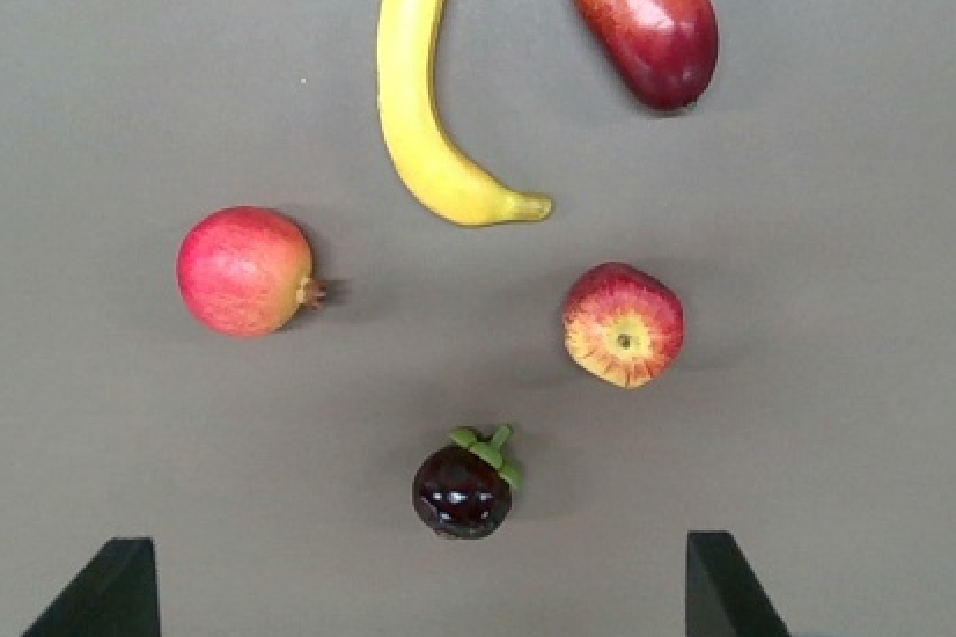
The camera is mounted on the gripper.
Input: Getting the banana to the small red apple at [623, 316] means moving it which way on screen, right or left? Return JSON.
Output: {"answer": "right"}
Input: Is the width of the small red apple under 20 cm? Return JSON.
Output: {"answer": true}
Input: To reach the banana in this image, which way should the small red apple go vertically? Return JSON.
Output: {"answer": "up"}
